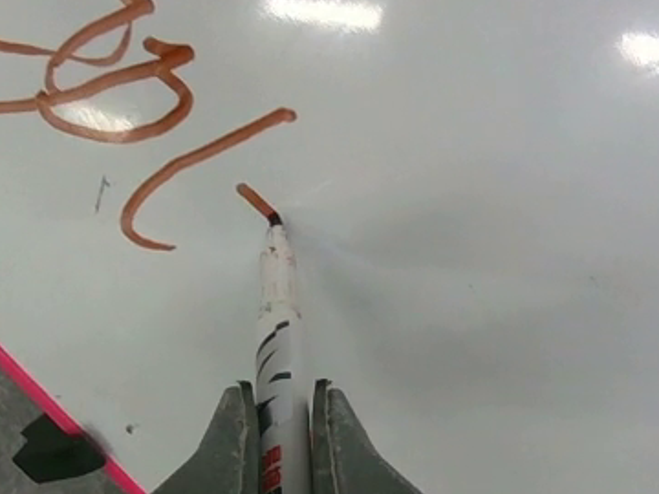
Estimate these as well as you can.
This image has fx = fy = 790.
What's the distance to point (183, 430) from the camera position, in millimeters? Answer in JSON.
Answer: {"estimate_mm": 225}
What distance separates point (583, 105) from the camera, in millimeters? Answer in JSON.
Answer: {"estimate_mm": 156}
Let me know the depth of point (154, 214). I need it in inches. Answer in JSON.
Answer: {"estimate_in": 7.4}
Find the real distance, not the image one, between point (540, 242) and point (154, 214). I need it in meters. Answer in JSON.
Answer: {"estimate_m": 0.089}
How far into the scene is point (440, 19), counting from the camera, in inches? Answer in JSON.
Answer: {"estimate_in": 6.0}
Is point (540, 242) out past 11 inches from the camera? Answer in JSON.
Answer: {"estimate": false}
